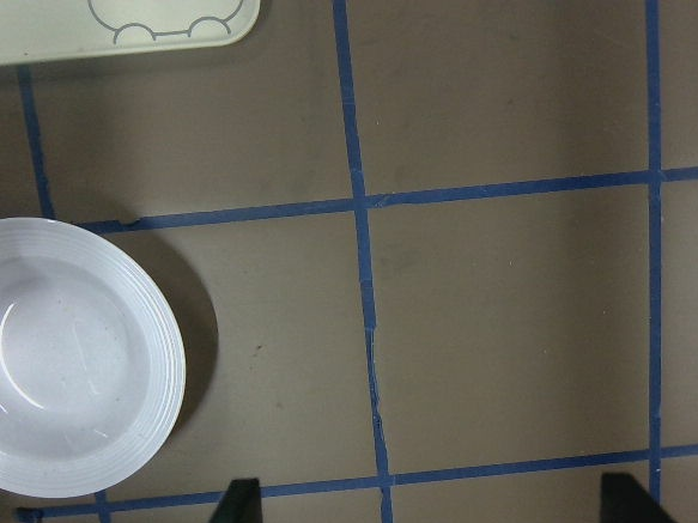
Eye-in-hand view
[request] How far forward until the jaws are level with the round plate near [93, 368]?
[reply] 11.6 in
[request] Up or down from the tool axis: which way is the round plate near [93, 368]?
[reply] down
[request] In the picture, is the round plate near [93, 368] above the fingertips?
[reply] yes
